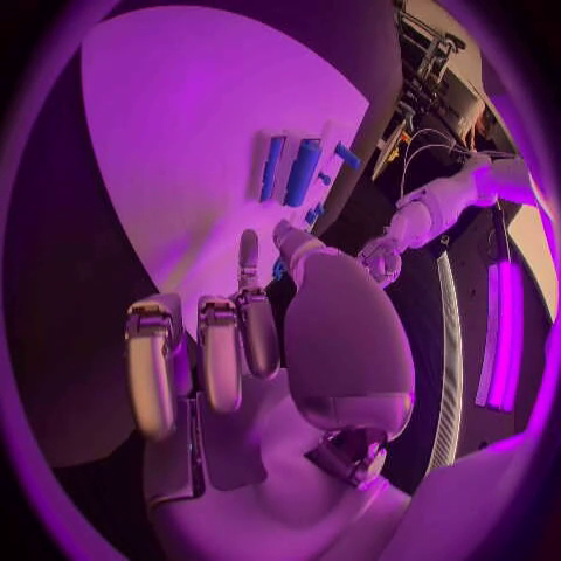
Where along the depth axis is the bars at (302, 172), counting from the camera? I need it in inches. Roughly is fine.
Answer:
6 inches
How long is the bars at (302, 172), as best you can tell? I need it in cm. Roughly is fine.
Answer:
6 centimeters
